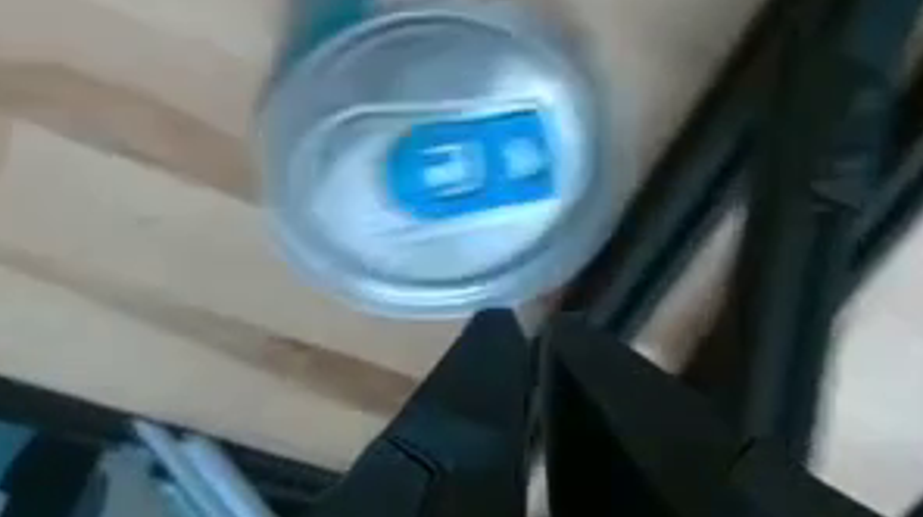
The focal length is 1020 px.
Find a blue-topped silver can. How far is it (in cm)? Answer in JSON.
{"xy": [431, 126], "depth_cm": 14.1}
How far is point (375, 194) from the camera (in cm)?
14.7
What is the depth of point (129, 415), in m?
0.358
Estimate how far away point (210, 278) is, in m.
0.327
